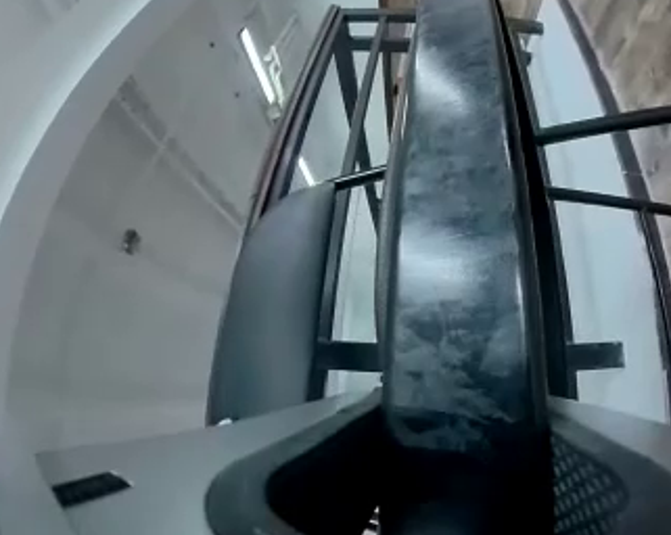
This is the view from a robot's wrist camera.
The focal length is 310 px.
How distant is the spot at (218,253) from the spot at (184,312), in cm? A rough figure will do.
Answer: 100 centimetres
What distance separates the spot at (218,253) from the camera, in cm? A rough figure will do.
Answer: 481 centimetres
For this image, is the spot at (157,335) less than 670 centimetres away from the camera? Return a boolean.
Answer: True
Which has the larger depth value, the spot at (184,312) or the spot at (180,13)?
Answer: The spot at (184,312)
What's the distance from my viewpoint to the spot at (224,180), in cm? A rough figure will do.
Answer: 461 centimetres
distance from camera to the spot at (168,318), in cm? A rough figure will do.
Answer: 394 centimetres
